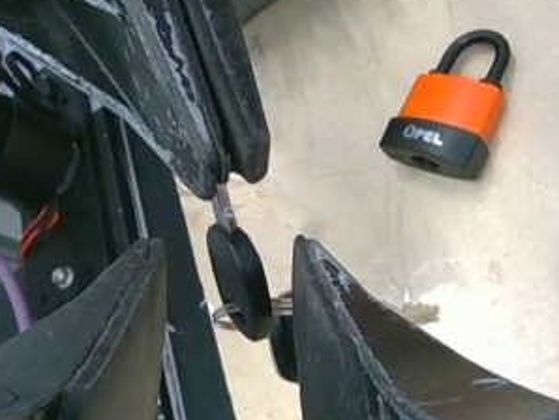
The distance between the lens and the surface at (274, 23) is 44.0 centimeters.
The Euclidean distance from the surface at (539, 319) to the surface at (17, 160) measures 30.5 centimeters.
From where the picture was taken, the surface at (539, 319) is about 30.2 centimeters away.
